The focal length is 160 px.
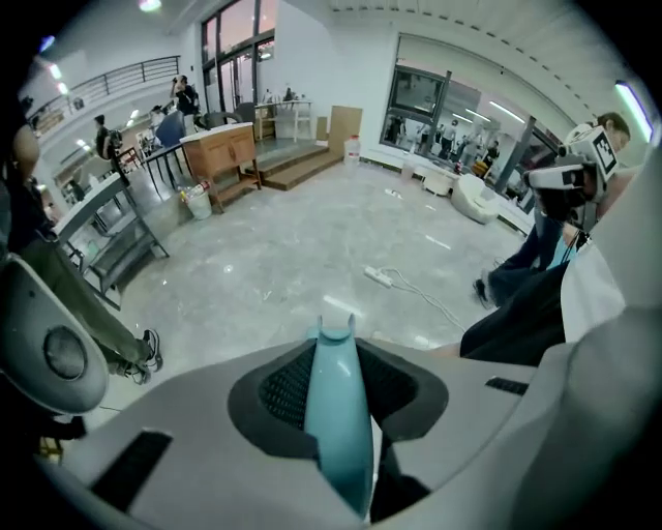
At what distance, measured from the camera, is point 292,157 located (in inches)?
77.47

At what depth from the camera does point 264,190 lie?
1662 mm

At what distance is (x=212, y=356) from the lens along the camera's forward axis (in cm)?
62.7

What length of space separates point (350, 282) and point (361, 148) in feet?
9.365

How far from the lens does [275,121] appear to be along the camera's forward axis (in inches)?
102.49

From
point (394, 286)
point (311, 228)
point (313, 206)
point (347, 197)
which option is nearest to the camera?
point (394, 286)

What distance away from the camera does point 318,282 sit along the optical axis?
965 millimetres

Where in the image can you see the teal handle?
(340, 413)

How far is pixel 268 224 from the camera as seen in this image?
4.211ft

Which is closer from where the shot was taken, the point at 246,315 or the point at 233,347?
the point at 233,347

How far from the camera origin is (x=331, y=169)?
7.438ft

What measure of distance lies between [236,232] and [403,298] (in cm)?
138.0

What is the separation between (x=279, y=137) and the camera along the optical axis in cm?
283.3

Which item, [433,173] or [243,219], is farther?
[433,173]

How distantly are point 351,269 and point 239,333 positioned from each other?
776mm

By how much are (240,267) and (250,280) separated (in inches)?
5.57

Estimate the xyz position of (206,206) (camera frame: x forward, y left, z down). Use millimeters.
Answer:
(1246, 1208, -554)

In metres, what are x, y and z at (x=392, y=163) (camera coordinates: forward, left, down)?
(2.505, -1.155, -1.860)
